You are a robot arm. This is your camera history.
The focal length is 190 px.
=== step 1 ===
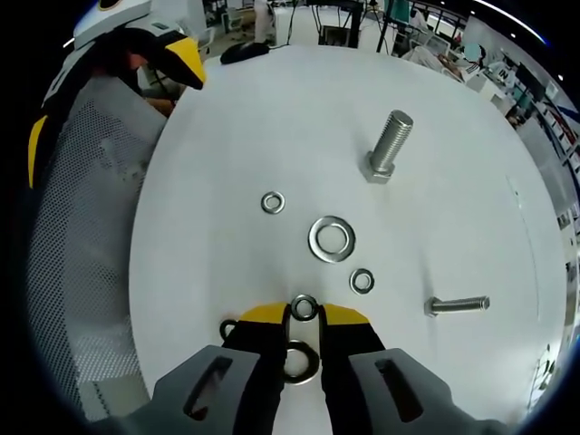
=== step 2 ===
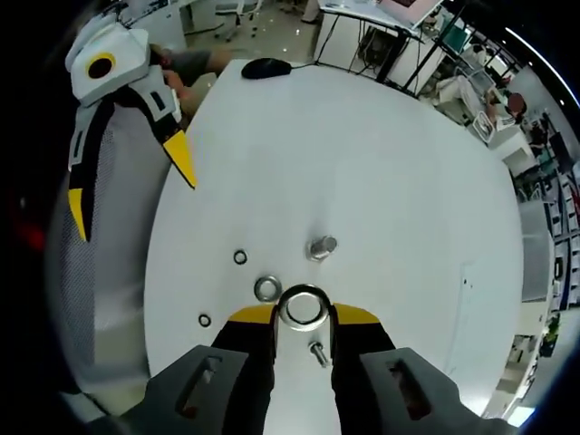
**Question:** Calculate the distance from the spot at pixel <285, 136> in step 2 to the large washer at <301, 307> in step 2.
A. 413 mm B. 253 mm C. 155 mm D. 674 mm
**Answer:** B.

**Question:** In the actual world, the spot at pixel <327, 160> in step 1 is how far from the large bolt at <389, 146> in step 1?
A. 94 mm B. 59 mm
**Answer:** B.

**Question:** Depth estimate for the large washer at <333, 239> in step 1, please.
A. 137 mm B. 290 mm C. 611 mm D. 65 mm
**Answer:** A.

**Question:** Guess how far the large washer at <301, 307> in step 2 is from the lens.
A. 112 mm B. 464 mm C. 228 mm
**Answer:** C.

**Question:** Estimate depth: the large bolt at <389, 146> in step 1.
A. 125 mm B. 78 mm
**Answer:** A.

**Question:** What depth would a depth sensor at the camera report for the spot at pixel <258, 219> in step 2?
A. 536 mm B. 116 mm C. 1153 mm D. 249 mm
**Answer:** D.

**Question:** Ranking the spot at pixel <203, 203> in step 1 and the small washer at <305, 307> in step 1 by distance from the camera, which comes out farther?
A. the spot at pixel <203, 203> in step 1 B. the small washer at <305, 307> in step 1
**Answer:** A.

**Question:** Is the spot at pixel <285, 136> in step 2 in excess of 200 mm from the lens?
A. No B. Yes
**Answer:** B.

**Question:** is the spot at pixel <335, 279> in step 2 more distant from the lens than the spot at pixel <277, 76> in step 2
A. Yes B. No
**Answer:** B.

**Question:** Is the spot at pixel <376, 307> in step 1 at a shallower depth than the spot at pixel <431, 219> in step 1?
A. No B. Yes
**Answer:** B.

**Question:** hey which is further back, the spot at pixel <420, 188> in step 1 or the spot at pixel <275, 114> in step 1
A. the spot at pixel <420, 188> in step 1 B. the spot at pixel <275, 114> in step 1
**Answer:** B.

